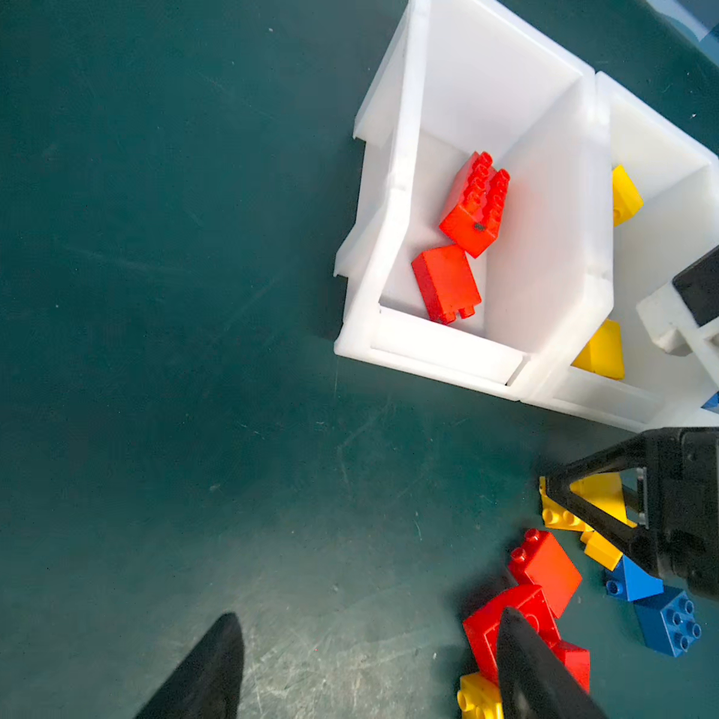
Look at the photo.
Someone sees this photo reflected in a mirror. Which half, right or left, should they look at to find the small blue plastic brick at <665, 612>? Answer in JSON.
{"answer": "left"}
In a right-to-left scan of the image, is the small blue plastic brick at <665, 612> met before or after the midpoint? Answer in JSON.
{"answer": "before"}
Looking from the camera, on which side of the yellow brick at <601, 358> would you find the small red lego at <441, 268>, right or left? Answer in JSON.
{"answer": "left"}
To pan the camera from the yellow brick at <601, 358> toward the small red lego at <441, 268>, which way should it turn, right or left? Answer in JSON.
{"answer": "left"}
